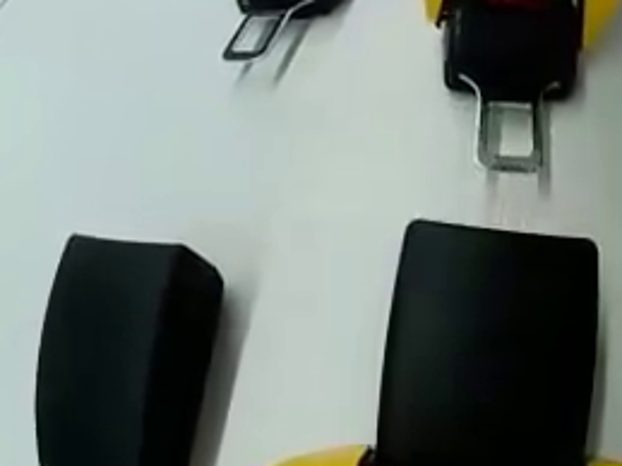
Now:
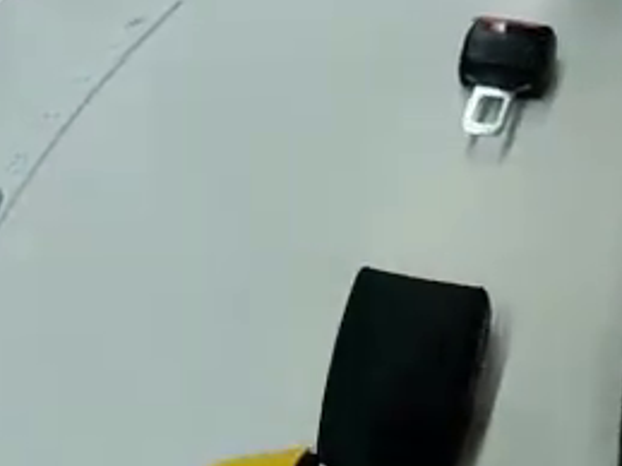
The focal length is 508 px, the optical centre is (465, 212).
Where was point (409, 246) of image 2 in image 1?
[165, 196]
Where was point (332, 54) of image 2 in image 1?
[132, 4]
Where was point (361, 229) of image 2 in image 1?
[122, 184]
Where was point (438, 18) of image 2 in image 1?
out of view
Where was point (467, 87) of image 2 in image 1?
[253, 12]
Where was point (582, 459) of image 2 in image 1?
out of view
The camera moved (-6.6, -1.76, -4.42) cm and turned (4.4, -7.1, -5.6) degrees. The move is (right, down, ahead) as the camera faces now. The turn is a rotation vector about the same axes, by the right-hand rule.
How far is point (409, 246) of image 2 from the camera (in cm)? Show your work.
Match in image 1: (165, 196)
Lens distortion: too large to triangulate
Depth by eye ~ 22.4 cm
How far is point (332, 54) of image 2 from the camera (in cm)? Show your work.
Match in image 1: (132, 4)
Lens distortion: too large to triangulate
Depth by eye ~ 30.6 cm
